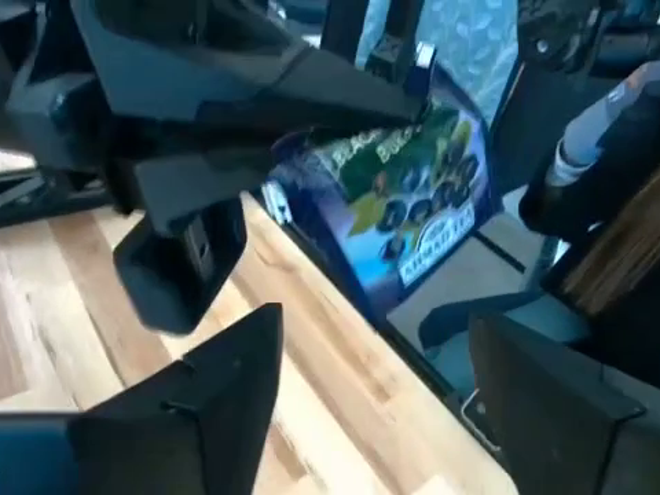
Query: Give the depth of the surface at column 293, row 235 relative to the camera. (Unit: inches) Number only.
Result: 21.5
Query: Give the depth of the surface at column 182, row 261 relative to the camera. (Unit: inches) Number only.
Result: 7.1
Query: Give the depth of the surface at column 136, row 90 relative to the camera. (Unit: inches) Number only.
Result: 4.3
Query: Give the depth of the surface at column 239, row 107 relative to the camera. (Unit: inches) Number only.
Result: 4.4
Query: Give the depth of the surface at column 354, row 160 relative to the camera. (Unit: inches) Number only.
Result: 4.5
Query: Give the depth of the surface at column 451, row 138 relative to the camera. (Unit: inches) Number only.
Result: 4.9
